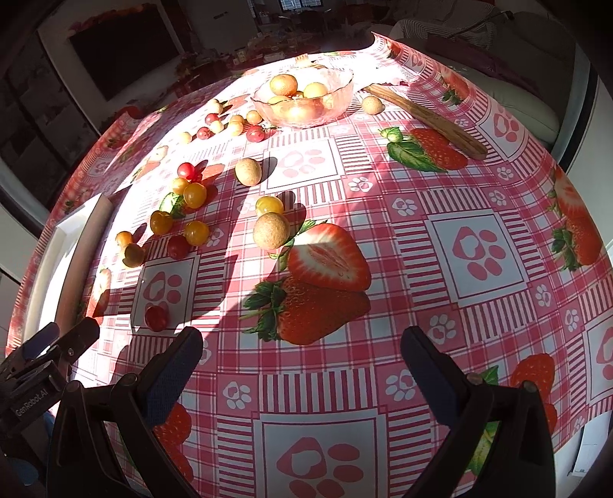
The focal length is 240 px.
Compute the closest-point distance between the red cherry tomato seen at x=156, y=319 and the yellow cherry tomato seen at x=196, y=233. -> ~6 centimeters
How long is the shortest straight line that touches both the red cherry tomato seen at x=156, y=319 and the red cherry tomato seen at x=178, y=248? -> ~4 centimeters
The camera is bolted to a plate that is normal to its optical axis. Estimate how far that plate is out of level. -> ~33 deg
